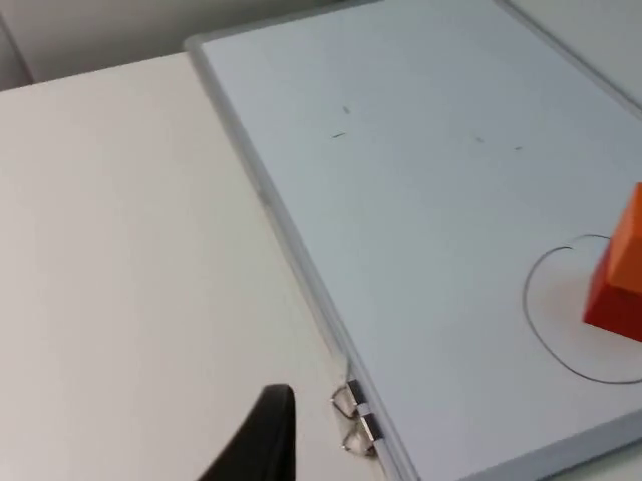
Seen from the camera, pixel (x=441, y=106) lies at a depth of sixty-four centimetres.
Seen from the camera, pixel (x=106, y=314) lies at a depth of forty-nine centimetres.
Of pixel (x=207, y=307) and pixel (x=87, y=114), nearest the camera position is pixel (x=207, y=307).
